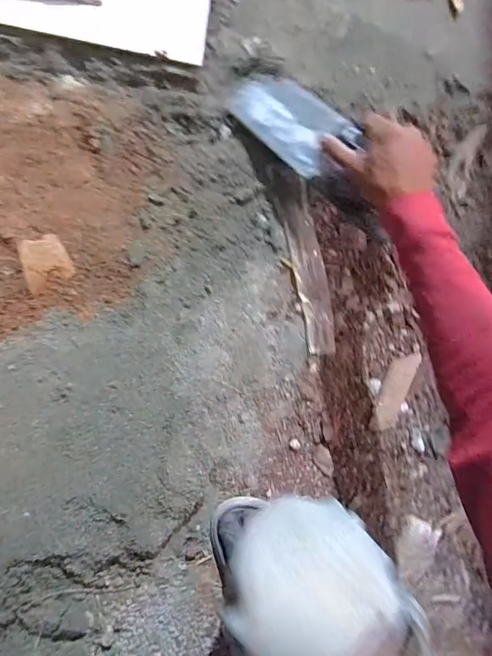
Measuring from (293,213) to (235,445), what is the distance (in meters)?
0.349

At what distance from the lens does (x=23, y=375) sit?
553 mm

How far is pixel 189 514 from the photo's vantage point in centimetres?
59.2

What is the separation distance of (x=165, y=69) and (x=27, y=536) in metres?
0.645

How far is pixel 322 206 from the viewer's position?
0.625 metres

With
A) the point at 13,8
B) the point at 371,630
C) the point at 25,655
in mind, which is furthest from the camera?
the point at 25,655

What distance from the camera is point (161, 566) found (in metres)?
0.614

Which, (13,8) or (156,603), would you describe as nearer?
(13,8)

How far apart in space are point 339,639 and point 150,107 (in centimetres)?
61.1

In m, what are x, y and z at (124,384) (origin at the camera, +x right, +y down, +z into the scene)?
(-0.163, 0.076, 0.566)

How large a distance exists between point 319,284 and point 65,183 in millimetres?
380

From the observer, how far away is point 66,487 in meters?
0.560

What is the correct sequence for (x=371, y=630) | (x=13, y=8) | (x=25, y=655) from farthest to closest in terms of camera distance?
(x=25, y=655) → (x=13, y=8) → (x=371, y=630)

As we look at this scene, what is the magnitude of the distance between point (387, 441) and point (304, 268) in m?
0.295

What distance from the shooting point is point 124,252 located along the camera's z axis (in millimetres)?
581

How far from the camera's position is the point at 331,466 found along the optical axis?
649mm

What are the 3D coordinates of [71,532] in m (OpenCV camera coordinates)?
(-0.234, 0.274, 0.566)

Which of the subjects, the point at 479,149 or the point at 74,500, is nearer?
the point at 74,500

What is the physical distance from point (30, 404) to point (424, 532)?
618 millimetres

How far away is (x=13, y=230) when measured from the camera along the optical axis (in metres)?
0.561

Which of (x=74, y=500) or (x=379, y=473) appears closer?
(x=74, y=500)

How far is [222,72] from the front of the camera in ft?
1.904

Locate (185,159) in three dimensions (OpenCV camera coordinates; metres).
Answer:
(-0.084, -0.234, 0.587)
